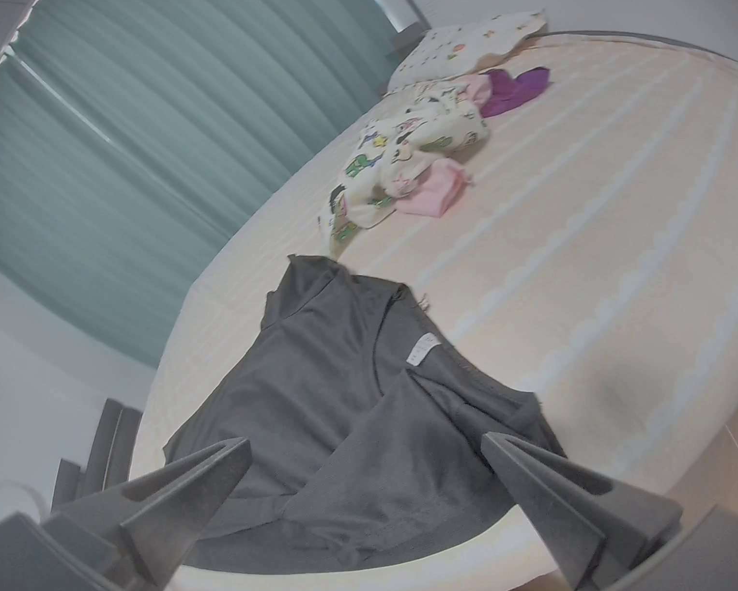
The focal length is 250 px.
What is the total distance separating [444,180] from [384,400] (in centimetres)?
26.6

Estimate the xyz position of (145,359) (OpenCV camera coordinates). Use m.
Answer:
(-2.236, 0.599, 1.905)

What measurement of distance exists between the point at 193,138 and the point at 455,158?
1.584 metres

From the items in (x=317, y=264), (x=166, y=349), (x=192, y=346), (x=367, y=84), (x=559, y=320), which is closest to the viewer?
(x=559, y=320)

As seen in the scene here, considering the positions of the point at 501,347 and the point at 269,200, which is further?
the point at 269,200

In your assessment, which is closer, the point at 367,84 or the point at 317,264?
the point at 317,264

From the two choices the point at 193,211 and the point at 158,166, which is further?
the point at 193,211

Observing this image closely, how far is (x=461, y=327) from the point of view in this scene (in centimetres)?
21.0

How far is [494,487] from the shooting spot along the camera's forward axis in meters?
0.116

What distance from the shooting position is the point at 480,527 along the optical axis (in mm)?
107

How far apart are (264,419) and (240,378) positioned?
0.113 m

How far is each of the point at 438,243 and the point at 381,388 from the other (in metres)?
0.174

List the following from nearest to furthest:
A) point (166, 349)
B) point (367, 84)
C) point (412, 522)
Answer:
1. point (412, 522)
2. point (166, 349)
3. point (367, 84)

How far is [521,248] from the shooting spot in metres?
0.217

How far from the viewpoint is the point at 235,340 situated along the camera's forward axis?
0.469 m

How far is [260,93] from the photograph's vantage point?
3.784 feet

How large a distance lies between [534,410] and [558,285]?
10.3cm

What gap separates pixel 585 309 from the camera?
153 mm

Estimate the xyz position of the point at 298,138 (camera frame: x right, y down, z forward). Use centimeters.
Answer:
(-42.2, -96.9, 138.1)

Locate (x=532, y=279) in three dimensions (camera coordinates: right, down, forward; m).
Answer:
(0.140, -0.016, 0.194)

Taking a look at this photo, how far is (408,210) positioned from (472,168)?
0.115 meters

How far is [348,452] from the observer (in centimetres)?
18.0

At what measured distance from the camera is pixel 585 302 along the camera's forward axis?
0.155 metres
